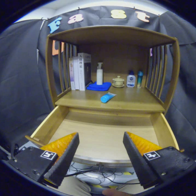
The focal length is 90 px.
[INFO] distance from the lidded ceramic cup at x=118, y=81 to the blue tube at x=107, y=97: 8.8 inches
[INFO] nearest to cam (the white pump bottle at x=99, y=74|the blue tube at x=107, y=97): The blue tube
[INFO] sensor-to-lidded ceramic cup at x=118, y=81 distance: 21.7 inches
